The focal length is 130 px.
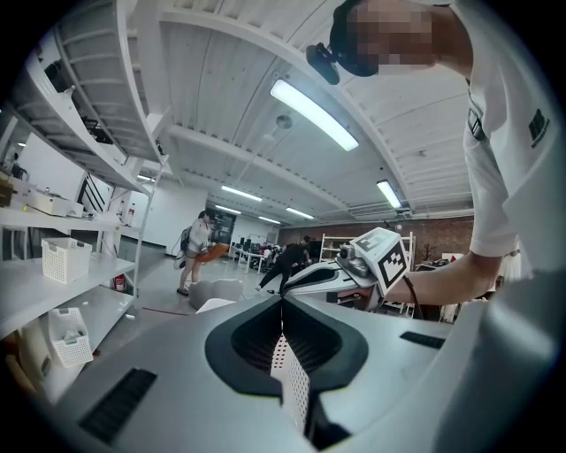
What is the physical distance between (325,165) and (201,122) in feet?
8.408

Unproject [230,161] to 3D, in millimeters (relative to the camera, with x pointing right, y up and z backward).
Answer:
(-1288, 1675, -3022)

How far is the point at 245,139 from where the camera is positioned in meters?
2.234

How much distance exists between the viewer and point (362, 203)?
12.837 feet

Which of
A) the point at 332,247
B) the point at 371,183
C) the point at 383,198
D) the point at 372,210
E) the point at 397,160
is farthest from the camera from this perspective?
the point at 332,247

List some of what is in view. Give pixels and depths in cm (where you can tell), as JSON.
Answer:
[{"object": "holed wall", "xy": [296, 380]}, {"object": "person", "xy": [196, 244], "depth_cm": 201.7}]

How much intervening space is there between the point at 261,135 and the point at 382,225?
4.443 metres

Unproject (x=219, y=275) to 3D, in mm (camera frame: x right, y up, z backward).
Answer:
(-1888, -1431, -3736)

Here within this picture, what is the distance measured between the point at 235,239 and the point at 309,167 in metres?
3.822

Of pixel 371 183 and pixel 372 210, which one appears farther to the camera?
pixel 372 210

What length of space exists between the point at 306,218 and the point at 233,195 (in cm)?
302.4

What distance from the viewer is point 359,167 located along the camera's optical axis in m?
2.401

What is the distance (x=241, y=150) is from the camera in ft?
8.203

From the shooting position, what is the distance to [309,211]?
16.688 ft

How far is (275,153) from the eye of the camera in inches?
100.33

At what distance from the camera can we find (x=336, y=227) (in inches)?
199.44

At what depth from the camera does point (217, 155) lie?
2.806 metres
